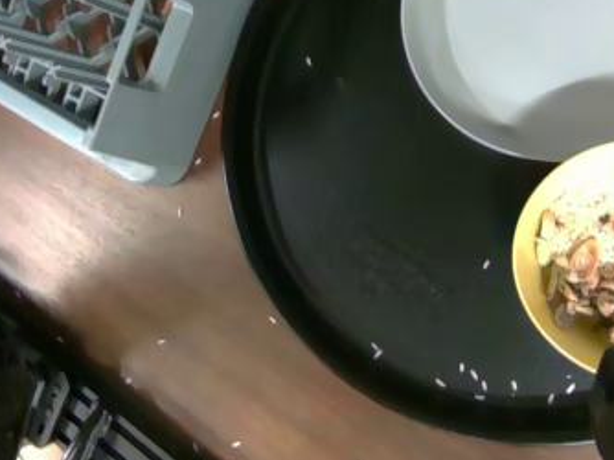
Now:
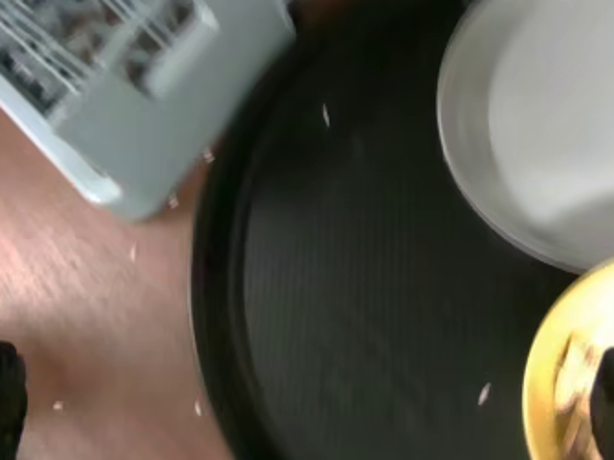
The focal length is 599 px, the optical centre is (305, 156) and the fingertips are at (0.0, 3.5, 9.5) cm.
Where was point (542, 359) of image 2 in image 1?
[524, 236]
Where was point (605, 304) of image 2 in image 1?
[567, 184]
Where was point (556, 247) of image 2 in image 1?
[519, 142]
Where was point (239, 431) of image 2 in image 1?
[310, 330]
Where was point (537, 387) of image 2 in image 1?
[523, 253]
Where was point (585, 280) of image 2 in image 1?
[551, 173]
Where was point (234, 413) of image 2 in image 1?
[302, 318]
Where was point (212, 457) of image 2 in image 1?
[294, 352]
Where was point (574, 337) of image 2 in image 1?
[545, 212]
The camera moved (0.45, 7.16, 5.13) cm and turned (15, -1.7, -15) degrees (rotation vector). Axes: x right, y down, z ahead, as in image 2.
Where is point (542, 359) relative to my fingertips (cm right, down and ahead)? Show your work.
Same point in image 1: (524, 236)
Lens distortion: small
With the camera's turn undone = (524, 236) rotated by (-15, 1.7, 15) degrees = (512, 470)
Shift in y = 470 - 359 = 111 px
Pixels from centre = 470 - 156 = 314 px
Depth = (focal length * move down - pixels from centre * move ahead) / shift = (599 * 7.16 - 314 * 5.13) / 111 = (4288.84 - 1610.82) / 111 = 2678.02 / 111 = 24.1 cm
Right of the camera = (x - centre x) * depth / focal length = (542 - 305) * 24.1 / 599 = 9.5 cm
Down from the camera = (y - centre y) * depth / focal length = (359 - 156) * 24.1 / 599 = 8.2 cm
From the fingertips = (right, down, depth) - fingertips = (9.5, 8.2, 24.1) - (0.0, 3.5, 9.5) = (9.5, 4.7, 14.6) cm
Would closing now pinch that exact spot? no
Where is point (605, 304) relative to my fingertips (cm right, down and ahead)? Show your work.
Same point in image 1: (567, 184)
Lens distortion: small
With the camera's turn undone = (567, 184) rotated by (-15, 1.7, 15) degrees = (567, 423)
Shift in y = 423 - 304 = 119 px
Pixels from centre = 423 - 156 = 267 px
Depth = (focal length * move down - pixels from centre * move ahead) / shift = (599 * 7.16 - 267 * 5.13) / 119 = (4288.84 - 1369.71) / 119 = 2919.13 / 119 = 24.5 cm
Right of the camera = (x - centre x) * depth / focal length = (605 - 305) * 24.5 / 599 = 12.3 cm
Down from the camera = (y - centre y) * depth / focal length = (304 - 156) * 24.5 / 599 = 6.1 cm
From the fingertips = (right, down, depth) - fingertips = (12.3, 6.1, 24.5) - (0.0, 3.5, 9.5) = (12.3, 2.6, 15.0) cm
Would closing now pinch that exact spot? no
